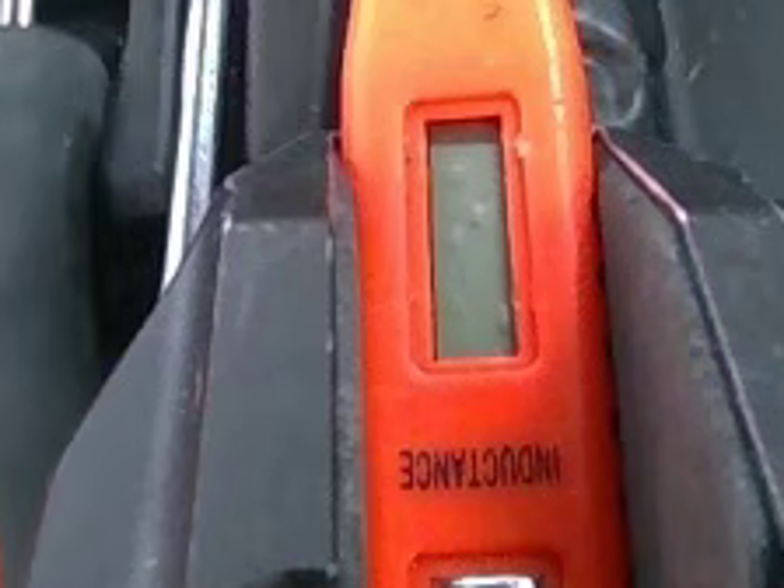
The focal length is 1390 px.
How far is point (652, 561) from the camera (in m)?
0.076
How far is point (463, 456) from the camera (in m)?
0.082
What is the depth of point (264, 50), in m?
0.141
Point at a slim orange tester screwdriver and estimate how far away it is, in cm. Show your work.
Pixel: (460, 1)
Opposite edges: (352, 195), (594, 189)
Span in the image = √((594 − 352)² + (195 − 189)²) = 242 px
True span ≈ 1.5 cm
Distance = focal length × true span ÷ span in the image = 1390 × 1.5 ÷ 242 = 8.6 cm
